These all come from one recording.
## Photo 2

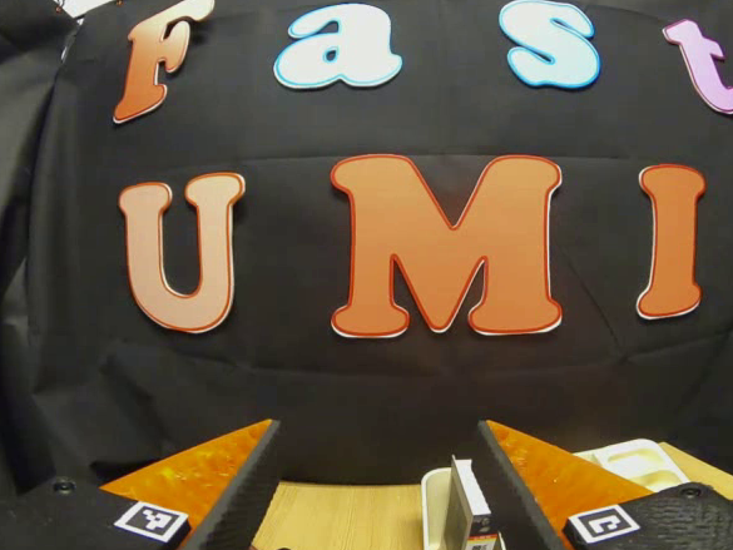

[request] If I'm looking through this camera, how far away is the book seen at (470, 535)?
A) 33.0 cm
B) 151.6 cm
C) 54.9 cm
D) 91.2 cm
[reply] A)
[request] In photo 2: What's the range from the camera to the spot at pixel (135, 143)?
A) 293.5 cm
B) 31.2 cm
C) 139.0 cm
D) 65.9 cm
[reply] D)
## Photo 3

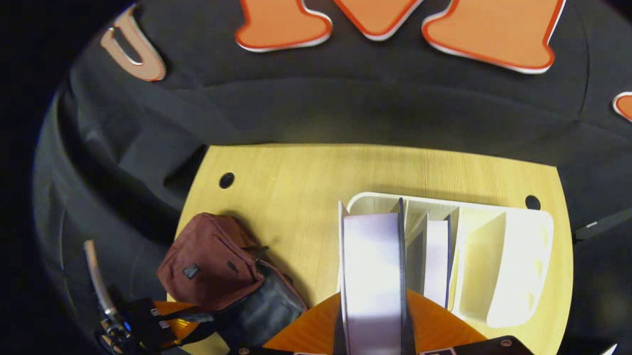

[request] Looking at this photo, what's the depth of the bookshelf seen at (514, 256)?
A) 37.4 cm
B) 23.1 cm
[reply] B)
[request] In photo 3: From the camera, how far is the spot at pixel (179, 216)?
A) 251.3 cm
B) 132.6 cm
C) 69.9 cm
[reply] C)
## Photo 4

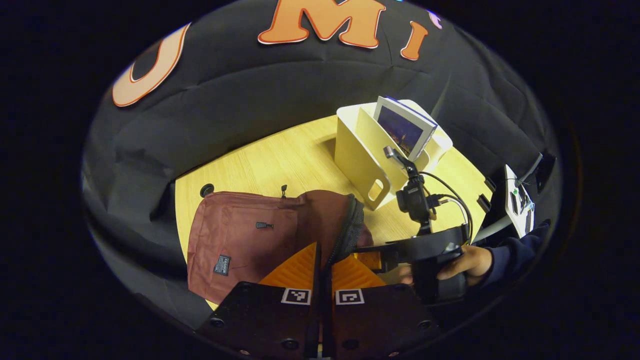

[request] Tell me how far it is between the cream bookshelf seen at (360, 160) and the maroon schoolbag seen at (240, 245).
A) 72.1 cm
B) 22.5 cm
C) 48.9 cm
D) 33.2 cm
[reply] D)
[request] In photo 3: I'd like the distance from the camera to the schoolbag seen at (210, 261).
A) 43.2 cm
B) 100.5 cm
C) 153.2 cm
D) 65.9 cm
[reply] A)
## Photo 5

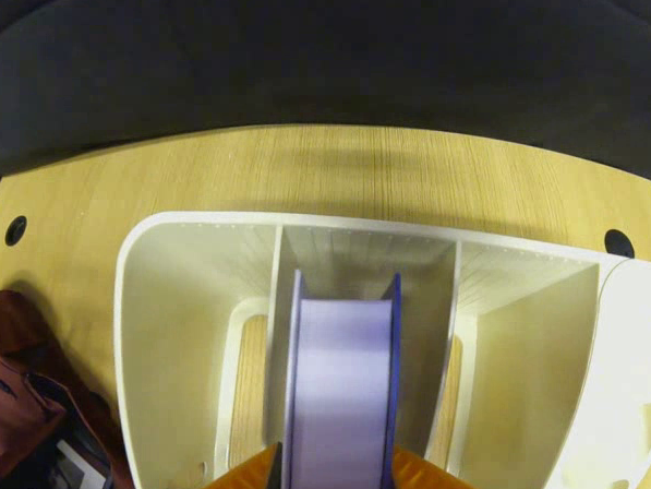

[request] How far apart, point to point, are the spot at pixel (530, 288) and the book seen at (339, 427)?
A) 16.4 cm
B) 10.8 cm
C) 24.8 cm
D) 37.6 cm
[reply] A)
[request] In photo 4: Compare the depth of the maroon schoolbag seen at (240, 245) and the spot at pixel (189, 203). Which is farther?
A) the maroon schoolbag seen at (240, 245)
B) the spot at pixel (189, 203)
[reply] B)
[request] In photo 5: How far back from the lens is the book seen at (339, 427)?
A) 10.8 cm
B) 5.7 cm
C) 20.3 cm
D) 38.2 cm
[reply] A)
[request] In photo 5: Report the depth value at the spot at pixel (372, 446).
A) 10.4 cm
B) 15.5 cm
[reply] A)
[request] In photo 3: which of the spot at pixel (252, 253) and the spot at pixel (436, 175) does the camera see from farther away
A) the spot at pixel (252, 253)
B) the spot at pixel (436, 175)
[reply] B)
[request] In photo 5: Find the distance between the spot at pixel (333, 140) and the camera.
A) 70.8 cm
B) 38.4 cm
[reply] B)
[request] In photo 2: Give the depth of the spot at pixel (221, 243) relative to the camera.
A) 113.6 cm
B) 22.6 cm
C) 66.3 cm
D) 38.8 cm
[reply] C)
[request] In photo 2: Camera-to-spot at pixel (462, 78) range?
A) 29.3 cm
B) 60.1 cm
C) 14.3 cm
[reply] B)
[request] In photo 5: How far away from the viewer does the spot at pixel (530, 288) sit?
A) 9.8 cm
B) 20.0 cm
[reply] B)
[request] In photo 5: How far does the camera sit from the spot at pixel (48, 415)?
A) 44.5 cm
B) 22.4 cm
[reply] B)
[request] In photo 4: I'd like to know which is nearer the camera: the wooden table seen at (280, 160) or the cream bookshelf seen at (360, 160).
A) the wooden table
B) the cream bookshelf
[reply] B)
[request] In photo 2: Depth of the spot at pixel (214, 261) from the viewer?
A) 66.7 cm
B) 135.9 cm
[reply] A)
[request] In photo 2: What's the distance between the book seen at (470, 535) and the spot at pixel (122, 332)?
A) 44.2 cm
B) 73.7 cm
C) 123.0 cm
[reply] B)
